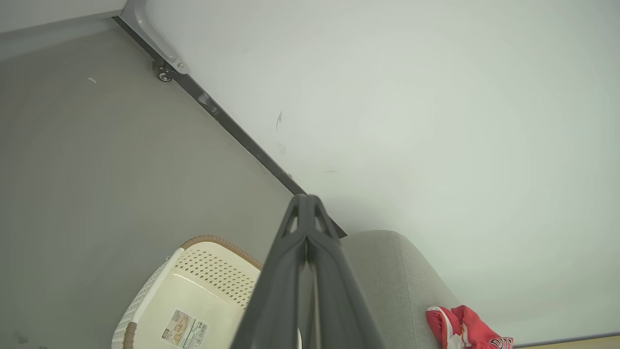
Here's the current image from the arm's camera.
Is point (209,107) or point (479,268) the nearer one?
point (209,107)

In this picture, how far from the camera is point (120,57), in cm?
62.5

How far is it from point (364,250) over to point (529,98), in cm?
64.5

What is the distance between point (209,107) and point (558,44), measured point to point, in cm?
100.5

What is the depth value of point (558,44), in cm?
55.2

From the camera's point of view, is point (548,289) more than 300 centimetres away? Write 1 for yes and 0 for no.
0

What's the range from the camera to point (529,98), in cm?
63.8

